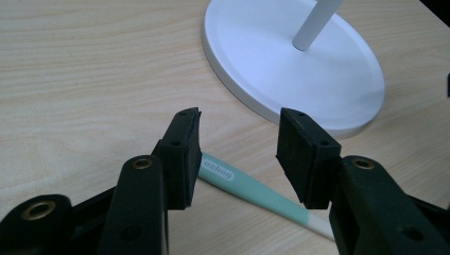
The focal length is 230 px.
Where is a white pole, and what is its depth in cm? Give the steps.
Location: (310, 35)
Edges: (308, 16), (323, 26)
Apparent size = sqrt((323 - 308)^2 + (26 - 16)^2) = 18 px
Physical size: about 1.7 cm
Distance from the camera = focal length * physical size / apparent size = 230 * 1.7 / 18 = 21.7 cm
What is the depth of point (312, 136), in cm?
8.4
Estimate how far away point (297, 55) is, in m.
0.235
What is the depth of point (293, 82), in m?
0.213
